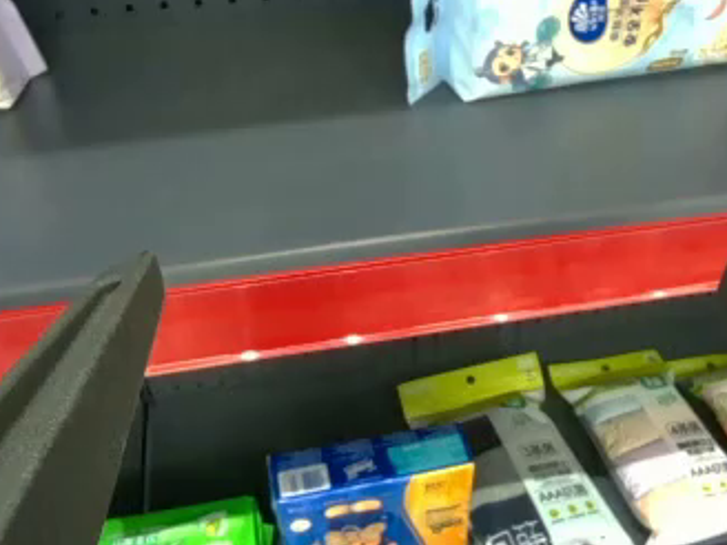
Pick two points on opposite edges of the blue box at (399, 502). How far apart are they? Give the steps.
Real size ≈ 15.7 cm
Edges: (278, 525), (470, 490)
Size in the image = √((470 − 278)² + (525 − 490)²) = 195 px
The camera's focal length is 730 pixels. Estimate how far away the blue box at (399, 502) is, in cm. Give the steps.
Distance from the camera = focal length × real size ÷ size in the image = 730 × 15.7 ÷ 195 = 58.8 cm
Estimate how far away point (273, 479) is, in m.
0.570
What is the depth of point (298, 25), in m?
0.539
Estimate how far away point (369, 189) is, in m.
0.377
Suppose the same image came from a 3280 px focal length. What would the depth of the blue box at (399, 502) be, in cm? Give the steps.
Distance from the camera = focal length × real size ÷ size in the image = 3280 × 15.7 ÷ 195 = 264.1 cm
